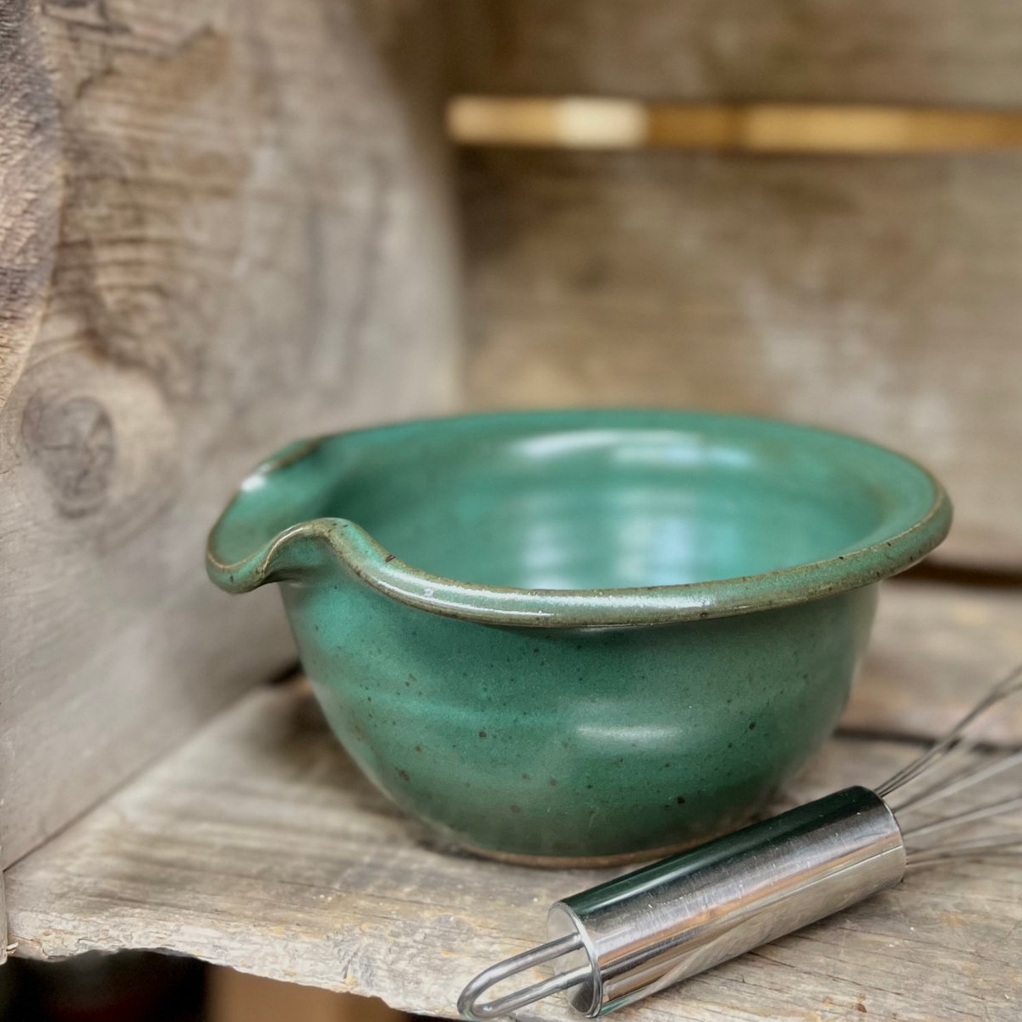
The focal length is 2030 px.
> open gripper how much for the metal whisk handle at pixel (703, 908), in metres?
0.022 m
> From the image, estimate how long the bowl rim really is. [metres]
0.143 m
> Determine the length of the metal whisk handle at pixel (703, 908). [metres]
0.092 m
